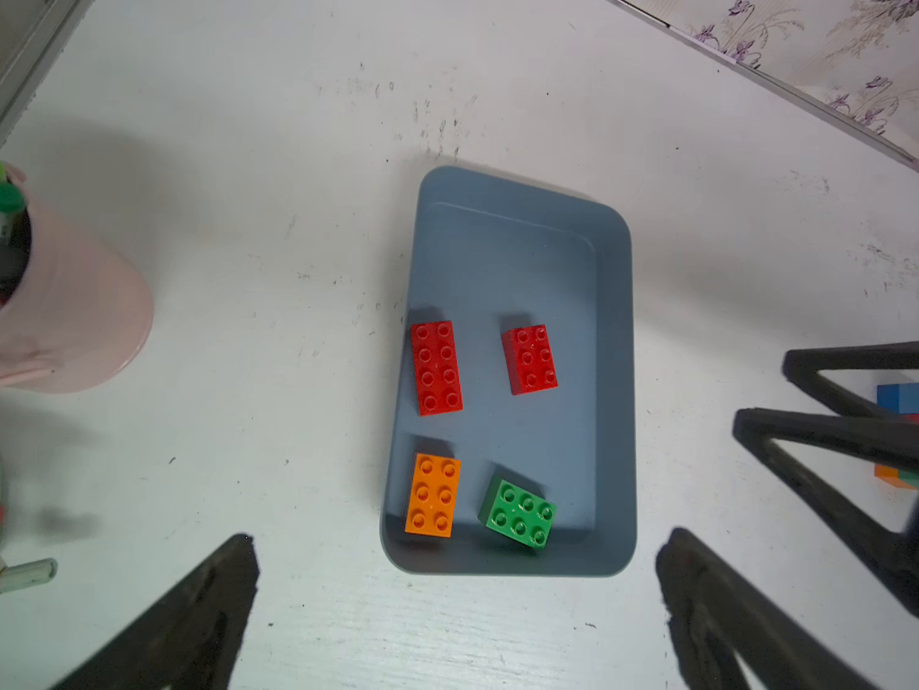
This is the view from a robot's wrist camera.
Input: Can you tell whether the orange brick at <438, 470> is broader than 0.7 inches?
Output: Yes
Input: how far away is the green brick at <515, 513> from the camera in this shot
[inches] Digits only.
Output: 11.6
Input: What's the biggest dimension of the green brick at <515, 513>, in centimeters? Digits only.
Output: 5.2
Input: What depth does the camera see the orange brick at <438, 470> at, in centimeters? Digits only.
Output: 28.5
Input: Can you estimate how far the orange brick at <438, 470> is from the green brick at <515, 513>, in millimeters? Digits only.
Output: 64
